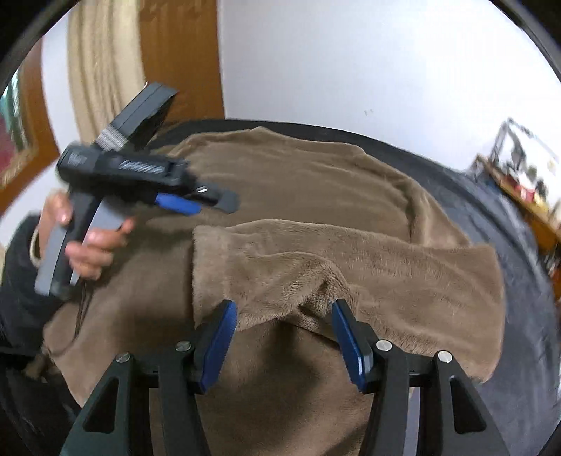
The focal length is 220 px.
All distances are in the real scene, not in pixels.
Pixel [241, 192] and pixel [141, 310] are 19.2 cm apart.
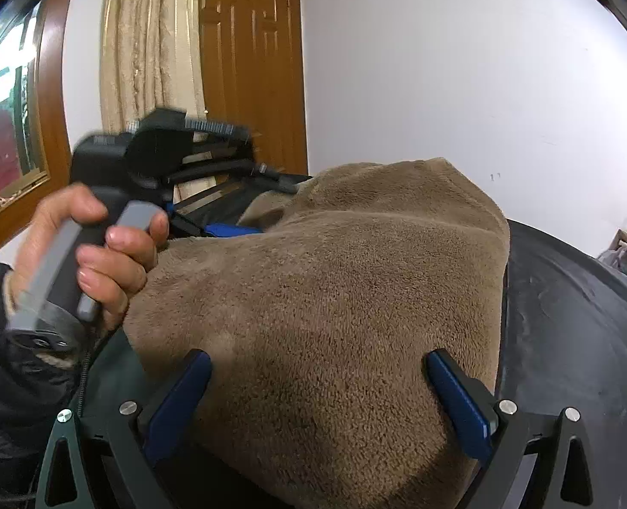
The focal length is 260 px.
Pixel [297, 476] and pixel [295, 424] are 2.4 cm apart.
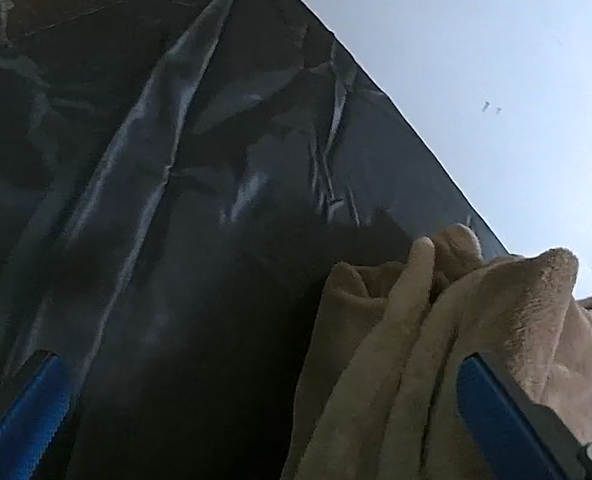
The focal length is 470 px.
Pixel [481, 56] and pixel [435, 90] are 20.8 cm apart.
